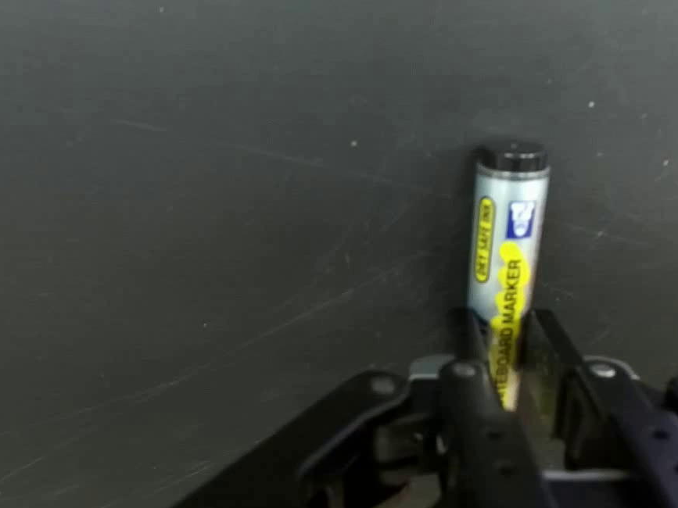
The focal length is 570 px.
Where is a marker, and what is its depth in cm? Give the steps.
Pixel: (514, 170)
Opposite edges: (470, 269), (533, 277)
Span in pixels = √((533 - 470)² + (277 - 269)²) = 64 px
Real span ≈ 1.8 cm
Distance from the camera = focal length × real span / span in pixels = 570 × 1.8 / 64 = 16.0 cm
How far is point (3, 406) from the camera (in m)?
0.186
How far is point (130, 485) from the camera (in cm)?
20.4
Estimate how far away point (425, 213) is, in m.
0.167
